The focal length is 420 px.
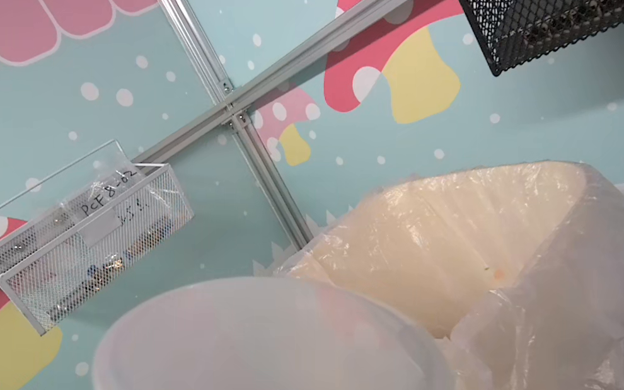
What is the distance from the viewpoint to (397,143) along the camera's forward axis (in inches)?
26.87

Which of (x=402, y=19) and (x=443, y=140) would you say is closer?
(x=402, y=19)

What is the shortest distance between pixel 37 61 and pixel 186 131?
24.5 centimetres

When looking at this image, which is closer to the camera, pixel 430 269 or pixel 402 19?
pixel 430 269

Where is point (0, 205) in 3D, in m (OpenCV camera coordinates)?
(-0.446, 0.013, 0.563)

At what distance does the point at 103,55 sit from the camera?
70.1 cm

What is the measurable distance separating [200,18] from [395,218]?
1.846 feet

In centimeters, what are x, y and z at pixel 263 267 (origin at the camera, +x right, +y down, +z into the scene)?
(-10.2, 14.1, 85.3)

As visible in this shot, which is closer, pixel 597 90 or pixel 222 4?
pixel 597 90

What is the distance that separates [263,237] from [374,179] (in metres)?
0.259

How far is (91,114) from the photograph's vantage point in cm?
67.2

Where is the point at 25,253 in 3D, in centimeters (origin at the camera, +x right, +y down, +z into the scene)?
(-39.7, 7.5, 54.1)

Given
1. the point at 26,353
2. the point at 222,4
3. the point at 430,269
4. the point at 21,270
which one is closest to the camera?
the point at 430,269

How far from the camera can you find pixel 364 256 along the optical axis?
15.94 inches

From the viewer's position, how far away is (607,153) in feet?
1.732

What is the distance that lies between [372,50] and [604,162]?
1.020ft

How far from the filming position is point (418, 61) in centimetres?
60.6

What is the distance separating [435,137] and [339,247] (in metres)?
0.305

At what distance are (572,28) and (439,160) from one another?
32.9 cm

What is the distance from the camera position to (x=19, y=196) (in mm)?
579

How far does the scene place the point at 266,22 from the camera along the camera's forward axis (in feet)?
2.356

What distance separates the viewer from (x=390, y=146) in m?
0.693

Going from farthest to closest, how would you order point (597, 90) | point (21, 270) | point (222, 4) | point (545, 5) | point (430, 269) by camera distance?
1. point (222, 4)
2. point (597, 90)
3. point (21, 270)
4. point (430, 269)
5. point (545, 5)
